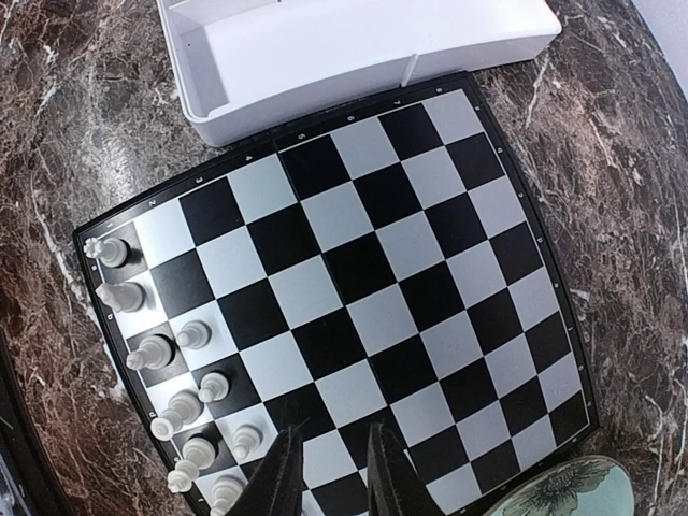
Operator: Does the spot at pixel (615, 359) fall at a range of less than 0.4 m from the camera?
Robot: yes
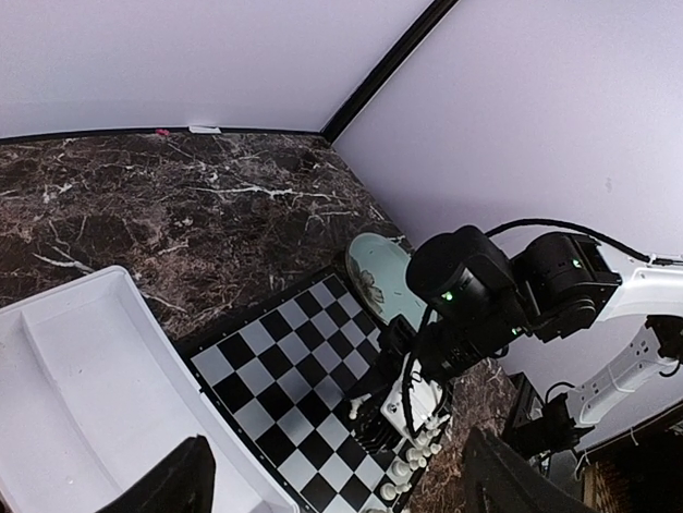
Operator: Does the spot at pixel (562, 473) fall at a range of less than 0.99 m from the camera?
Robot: yes
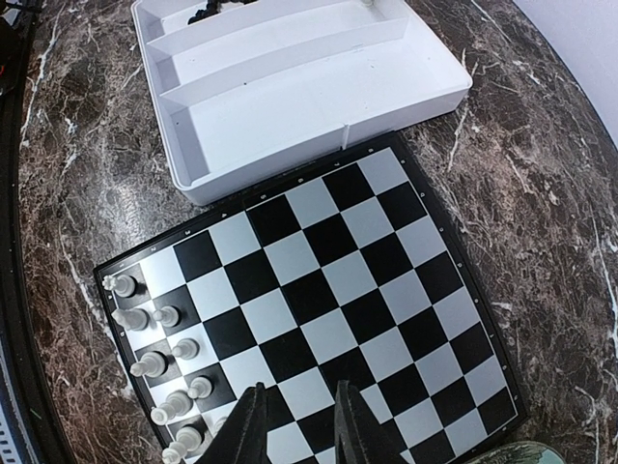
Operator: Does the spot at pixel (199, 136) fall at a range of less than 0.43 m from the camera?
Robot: yes
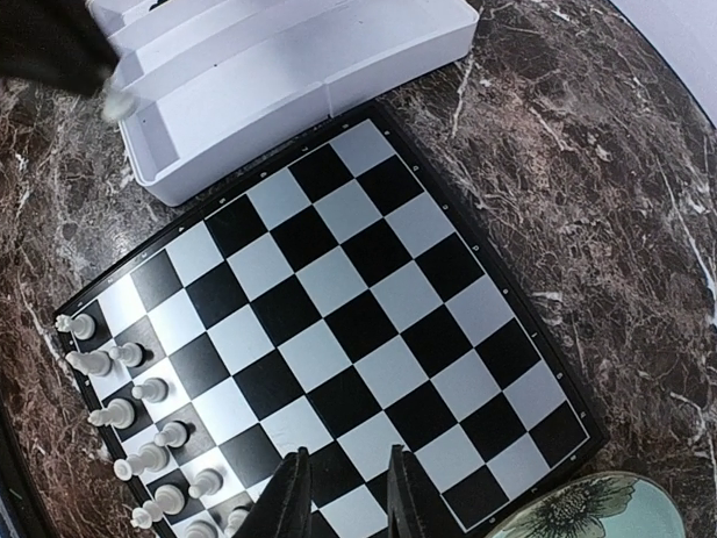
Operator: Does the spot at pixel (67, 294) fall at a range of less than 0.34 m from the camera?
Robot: yes
